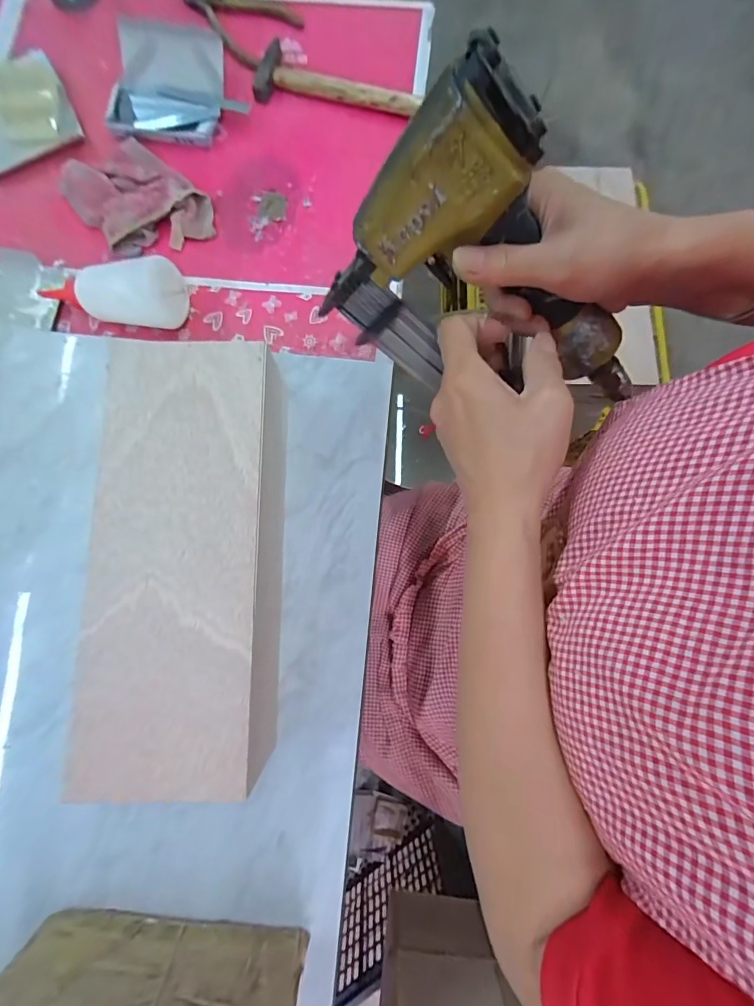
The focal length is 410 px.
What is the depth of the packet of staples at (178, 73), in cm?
48.4
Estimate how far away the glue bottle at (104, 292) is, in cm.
42.1
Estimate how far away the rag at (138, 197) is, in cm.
46.6
